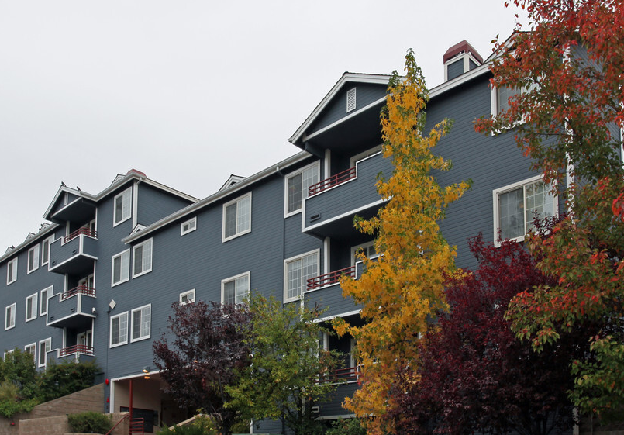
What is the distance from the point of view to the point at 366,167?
23631mm

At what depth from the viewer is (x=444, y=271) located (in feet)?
57.1

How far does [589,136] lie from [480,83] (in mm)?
8865

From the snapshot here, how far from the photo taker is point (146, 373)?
1332 inches

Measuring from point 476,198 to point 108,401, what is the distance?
914 inches

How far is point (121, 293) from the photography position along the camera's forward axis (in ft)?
126

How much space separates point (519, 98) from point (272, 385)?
1192cm

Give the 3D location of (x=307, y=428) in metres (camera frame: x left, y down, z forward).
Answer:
(0.13, 5.89, 22.26)

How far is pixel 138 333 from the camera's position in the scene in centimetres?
3614

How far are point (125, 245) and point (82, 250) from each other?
354cm

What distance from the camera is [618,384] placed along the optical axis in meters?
11.6

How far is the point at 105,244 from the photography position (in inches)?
1618

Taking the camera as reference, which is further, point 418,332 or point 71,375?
point 71,375

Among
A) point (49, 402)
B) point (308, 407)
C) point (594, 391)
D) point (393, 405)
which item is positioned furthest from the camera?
point (49, 402)

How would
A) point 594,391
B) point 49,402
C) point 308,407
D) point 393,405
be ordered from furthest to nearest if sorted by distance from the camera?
point 49,402, point 308,407, point 393,405, point 594,391

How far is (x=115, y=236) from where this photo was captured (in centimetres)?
4031

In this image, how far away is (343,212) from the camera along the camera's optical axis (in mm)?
24182

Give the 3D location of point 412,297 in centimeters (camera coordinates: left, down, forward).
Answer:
(-224, 177, 1750)

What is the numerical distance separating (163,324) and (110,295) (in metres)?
6.37

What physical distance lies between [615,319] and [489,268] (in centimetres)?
286

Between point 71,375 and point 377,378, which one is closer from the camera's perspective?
point 377,378

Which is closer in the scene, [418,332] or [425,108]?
[418,332]

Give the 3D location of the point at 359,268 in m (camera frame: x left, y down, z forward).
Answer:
(-1.48, 1.59, 24.63)
